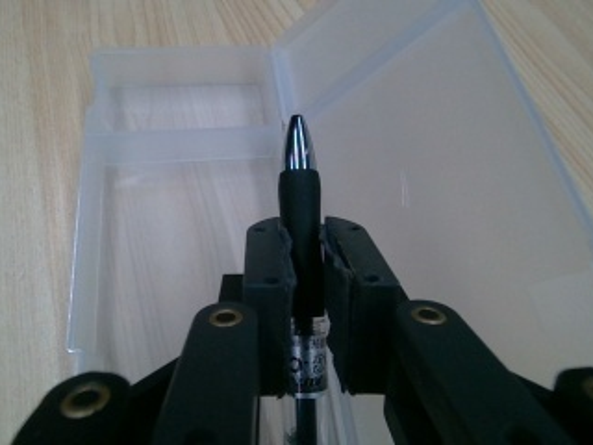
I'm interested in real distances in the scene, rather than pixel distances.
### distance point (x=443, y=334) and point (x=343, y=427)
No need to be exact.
Around 0.06 meters, point to point.

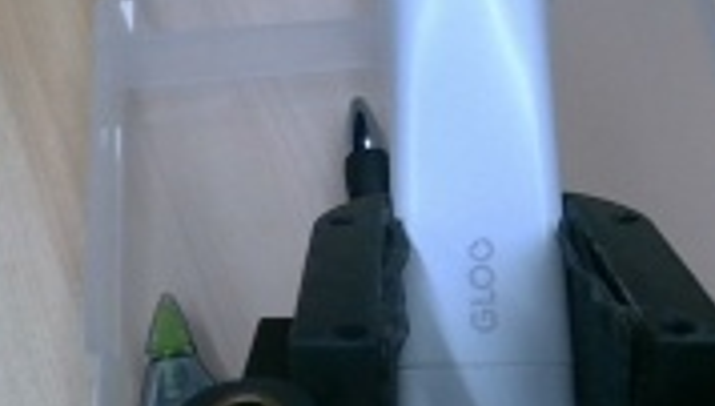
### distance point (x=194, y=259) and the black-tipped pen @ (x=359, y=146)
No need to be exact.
Around 0.05 meters, point to point.

